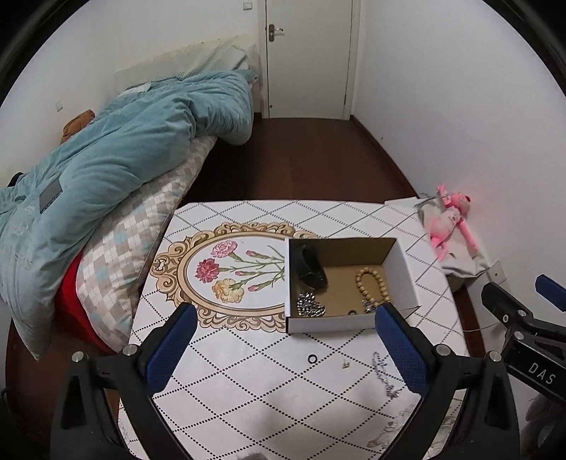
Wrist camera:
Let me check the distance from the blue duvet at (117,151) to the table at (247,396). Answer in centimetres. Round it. about 53 centimetres
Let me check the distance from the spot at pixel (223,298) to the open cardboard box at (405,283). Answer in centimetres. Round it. about 28 centimetres
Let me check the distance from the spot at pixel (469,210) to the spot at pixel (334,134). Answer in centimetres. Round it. about 141 centimetres
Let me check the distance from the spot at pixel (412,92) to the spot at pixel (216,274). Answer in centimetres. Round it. about 138 centimetres
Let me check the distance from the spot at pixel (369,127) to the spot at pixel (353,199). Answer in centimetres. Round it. about 97 centimetres
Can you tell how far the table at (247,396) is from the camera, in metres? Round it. about 0.23 metres
